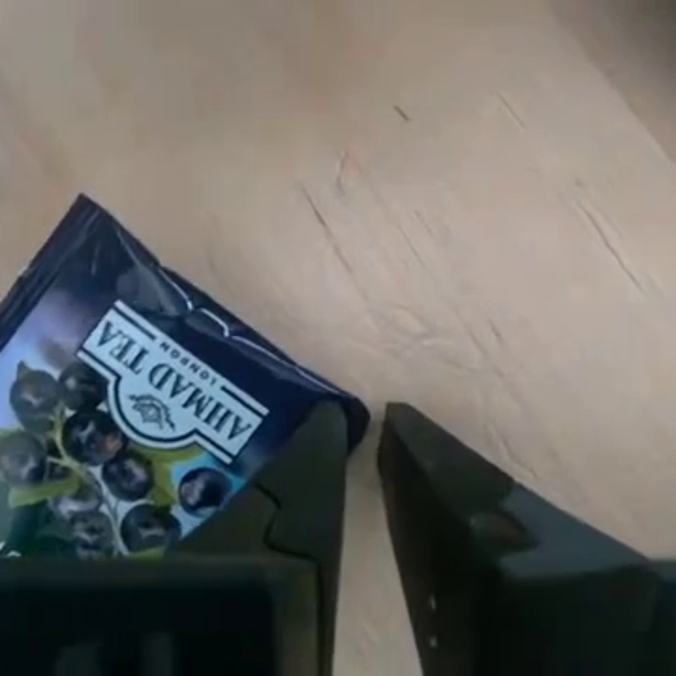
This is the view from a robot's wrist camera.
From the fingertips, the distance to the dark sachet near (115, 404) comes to 0.04 m.
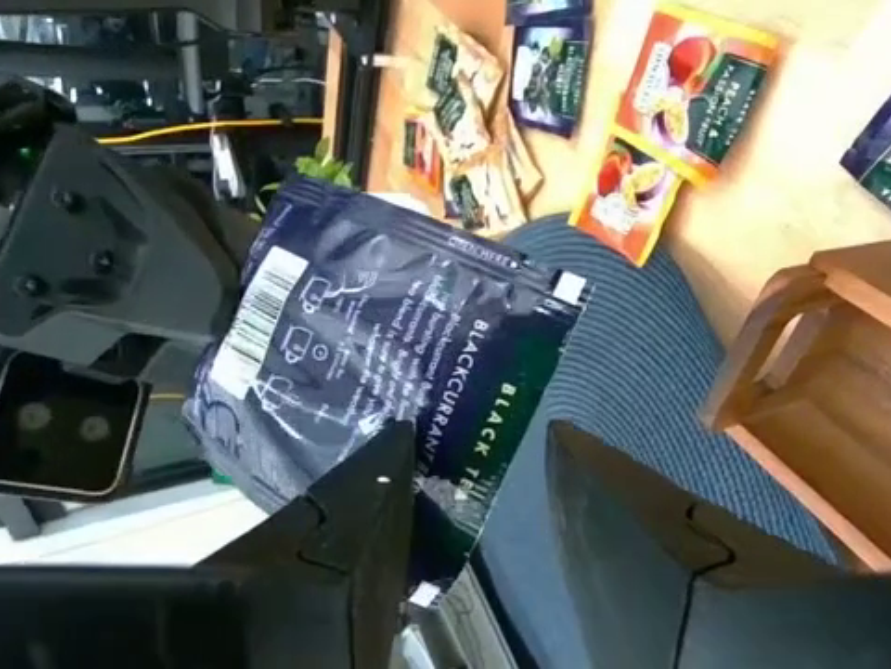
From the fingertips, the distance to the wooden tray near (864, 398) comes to 0.19 m.
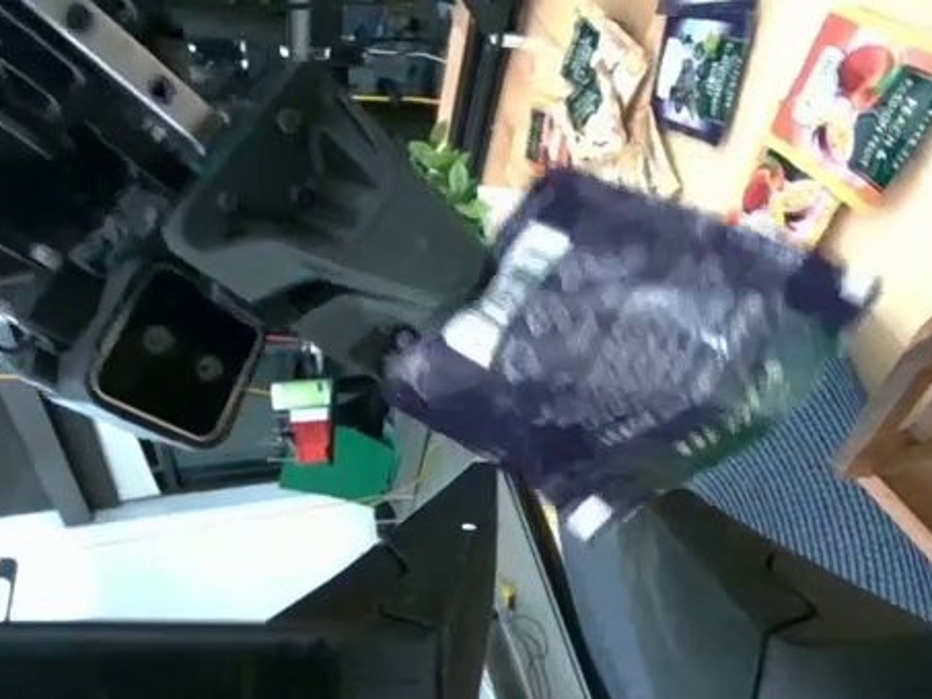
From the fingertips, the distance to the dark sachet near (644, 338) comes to 0.03 m.
